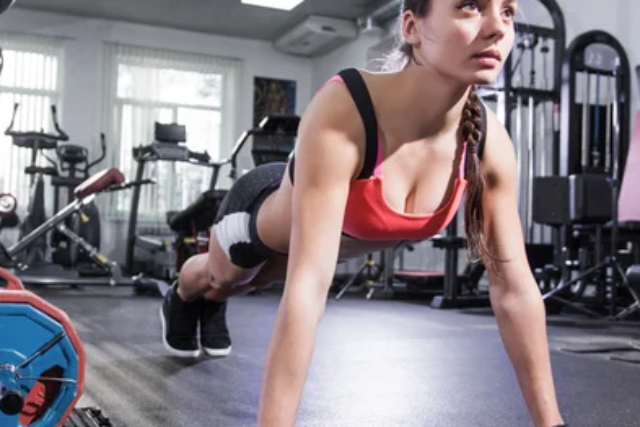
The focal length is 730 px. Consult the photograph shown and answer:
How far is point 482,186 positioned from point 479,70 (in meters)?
0.27

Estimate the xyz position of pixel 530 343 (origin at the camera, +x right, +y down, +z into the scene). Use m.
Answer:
(0.38, 0.23, 1.34)

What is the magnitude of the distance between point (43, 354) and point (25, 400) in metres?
0.08

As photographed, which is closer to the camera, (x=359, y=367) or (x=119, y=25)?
(x=359, y=367)

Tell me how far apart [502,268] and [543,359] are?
0.59 feet

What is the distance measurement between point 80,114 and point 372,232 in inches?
300

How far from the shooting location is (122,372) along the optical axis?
2124 mm

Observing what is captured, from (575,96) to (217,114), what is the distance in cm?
504

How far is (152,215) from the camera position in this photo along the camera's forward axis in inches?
334

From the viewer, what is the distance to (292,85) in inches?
377

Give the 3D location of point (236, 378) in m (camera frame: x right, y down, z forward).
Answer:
(-0.24, 0.48, 2.07)

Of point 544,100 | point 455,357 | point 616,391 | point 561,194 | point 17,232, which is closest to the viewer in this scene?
point 616,391

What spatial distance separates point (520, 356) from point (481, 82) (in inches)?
20.0

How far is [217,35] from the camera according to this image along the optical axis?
911 centimetres

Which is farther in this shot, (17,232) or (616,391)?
(17,232)

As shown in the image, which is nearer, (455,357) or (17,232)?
(455,357)

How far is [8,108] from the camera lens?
8.05 m

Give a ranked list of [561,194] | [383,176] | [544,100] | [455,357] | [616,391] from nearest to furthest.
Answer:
[383,176]
[616,391]
[455,357]
[561,194]
[544,100]

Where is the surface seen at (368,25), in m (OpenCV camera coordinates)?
(0.53, -2.05, 8.00)

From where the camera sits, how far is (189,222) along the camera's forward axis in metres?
6.13

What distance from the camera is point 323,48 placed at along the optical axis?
913cm

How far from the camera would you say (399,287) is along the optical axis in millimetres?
5826

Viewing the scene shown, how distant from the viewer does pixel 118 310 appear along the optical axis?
393 cm
